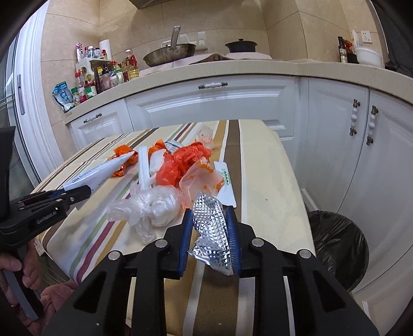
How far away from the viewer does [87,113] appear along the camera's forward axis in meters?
0.575

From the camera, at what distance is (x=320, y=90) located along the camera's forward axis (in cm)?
45.1

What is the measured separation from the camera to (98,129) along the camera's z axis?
0.632 metres

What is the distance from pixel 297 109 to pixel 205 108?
448 mm

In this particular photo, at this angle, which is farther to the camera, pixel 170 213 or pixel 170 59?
pixel 170 59

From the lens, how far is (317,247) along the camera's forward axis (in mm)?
365

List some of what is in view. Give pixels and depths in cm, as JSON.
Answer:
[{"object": "black-lined trash bin", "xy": [335, 245], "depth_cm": 33.9}, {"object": "crinkled foil wrapper", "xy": [210, 227], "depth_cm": 11.0}]

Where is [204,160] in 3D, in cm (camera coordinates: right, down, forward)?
(-0.5, -1.5, 17.8)

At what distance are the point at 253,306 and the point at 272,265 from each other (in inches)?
2.40

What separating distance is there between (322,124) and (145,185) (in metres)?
0.666

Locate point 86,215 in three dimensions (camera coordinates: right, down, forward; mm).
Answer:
(-195, 67, 191)

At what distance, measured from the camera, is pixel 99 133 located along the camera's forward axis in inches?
25.29

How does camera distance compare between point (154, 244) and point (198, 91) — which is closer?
point (154, 244)

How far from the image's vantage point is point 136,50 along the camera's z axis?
85.4 centimetres

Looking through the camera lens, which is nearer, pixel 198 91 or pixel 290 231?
pixel 290 231

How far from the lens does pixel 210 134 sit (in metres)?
0.392

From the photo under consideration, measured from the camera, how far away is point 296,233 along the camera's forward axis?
0.131 meters

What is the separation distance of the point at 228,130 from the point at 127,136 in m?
0.395
